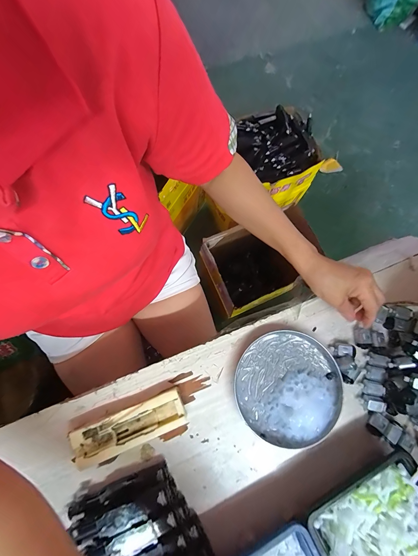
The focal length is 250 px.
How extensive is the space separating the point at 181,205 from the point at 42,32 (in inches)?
32.00

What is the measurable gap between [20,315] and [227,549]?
1.165ft

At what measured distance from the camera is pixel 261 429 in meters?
0.330

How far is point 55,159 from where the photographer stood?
16.5 centimetres

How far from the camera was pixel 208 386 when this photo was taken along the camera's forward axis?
1.134ft

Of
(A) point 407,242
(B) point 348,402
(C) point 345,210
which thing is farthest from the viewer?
(C) point 345,210

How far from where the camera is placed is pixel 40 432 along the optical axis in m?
0.326

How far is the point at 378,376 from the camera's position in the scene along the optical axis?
35.0 centimetres

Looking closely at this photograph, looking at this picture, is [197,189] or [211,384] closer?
[211,384]

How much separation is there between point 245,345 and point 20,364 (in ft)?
2.328

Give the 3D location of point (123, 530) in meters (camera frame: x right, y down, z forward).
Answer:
(-0.095, 0.278, 0.273)

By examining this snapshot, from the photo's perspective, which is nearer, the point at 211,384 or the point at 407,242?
the point at 211,384

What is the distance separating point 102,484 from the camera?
30.9 centimetres

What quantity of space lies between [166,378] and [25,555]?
190 millimetres

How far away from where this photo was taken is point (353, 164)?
4.111 feet

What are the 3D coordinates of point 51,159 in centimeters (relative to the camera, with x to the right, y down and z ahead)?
(-10.3, -7.8, 16.2)

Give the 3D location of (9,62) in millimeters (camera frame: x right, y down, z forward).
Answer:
(-99, -107, 123)

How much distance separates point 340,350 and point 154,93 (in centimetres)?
37.1

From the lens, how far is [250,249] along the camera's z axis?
1048mm

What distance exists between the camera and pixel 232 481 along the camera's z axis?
0.320 meters

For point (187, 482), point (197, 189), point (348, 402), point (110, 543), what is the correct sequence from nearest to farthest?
1. point (110, 543)
2. point (187, 482)
3. point (348, 402)
4. point (197, 189)

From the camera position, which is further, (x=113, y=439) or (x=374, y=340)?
(x=374, y=340)

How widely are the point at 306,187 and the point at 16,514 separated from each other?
99.9cm
